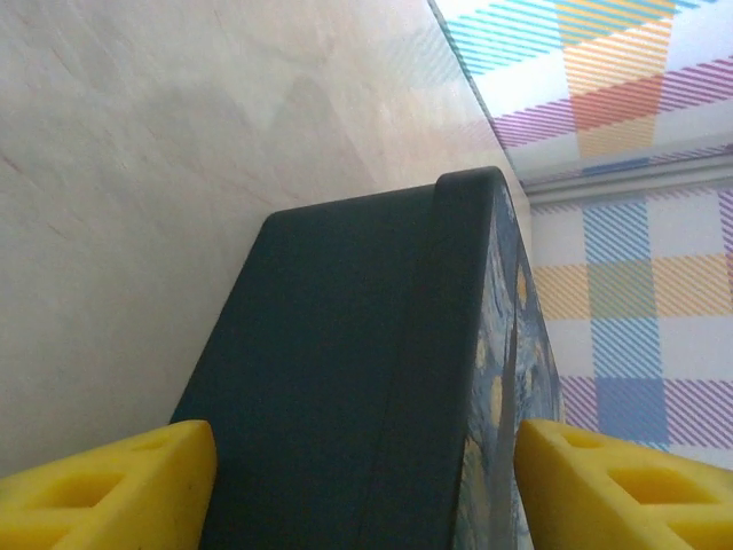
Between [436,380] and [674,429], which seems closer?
[436,380]

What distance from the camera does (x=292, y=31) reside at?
0.171m

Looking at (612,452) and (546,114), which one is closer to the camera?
(612,452)

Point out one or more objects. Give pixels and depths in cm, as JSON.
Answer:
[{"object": "tin", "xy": [355, 344], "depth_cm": 10.2}]

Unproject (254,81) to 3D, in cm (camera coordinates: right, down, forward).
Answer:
(-3.5, -6.5, 15.0)

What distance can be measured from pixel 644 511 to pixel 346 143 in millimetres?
175

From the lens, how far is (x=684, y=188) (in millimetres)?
654

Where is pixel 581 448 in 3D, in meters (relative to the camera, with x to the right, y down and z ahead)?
(0.037, 0.029, 0.075)

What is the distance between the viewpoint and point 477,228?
4.09 inches

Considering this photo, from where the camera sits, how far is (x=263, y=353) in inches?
4.42

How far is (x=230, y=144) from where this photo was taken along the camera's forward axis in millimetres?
138

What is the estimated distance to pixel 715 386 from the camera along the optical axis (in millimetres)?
601

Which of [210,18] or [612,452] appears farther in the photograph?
[210,18]

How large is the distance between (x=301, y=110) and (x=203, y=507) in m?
0.139

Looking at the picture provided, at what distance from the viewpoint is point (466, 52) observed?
418 mm

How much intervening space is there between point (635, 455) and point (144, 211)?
11.4cm

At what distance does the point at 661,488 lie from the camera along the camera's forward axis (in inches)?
2.76

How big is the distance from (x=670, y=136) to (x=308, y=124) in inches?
23.43
